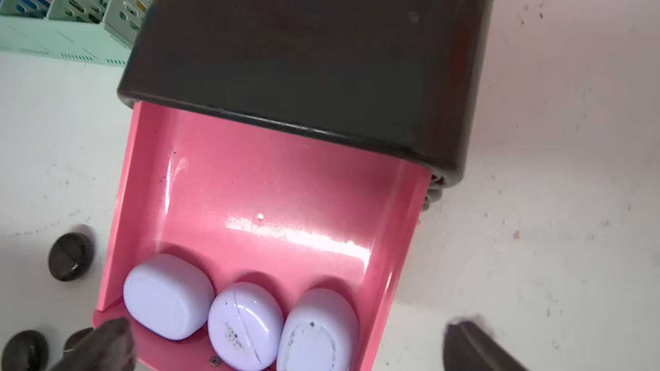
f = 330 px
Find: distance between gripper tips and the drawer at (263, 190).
About 127 millimetres.
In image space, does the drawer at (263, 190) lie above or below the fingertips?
Above.
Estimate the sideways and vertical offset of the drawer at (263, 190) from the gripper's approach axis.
Left: 23 millimetres; down: 30 millimetres.
